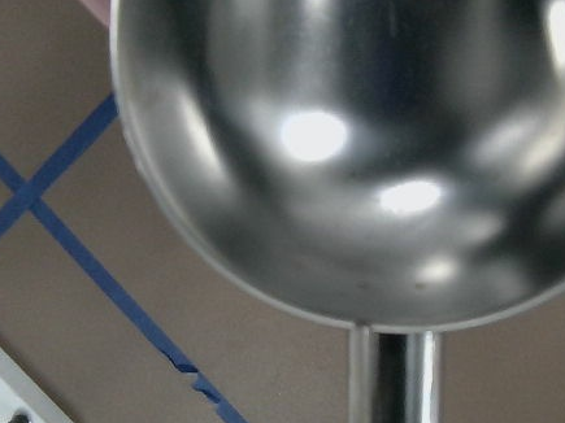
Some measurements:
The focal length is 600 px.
The z-distance from the camera to the surface at (65, 156) is 12 in.
The surface at (247, 190) appears at a camera distance of 5 in.
The camera sees the surface at (27, 251) at a depth of 13 in.
Looking through the camera, the surface at (292, 25) is about 5 in away.
